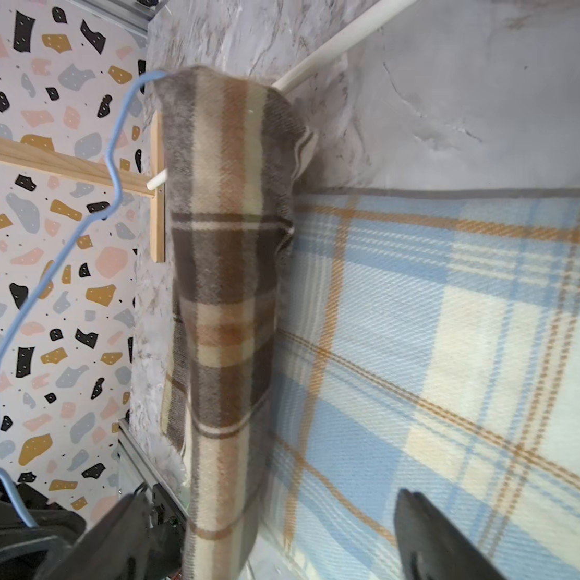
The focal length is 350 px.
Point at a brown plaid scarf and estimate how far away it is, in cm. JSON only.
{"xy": [238, 142], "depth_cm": 20.9}
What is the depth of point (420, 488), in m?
0.225
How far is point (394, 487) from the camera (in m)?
0.238
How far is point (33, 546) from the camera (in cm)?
21.0
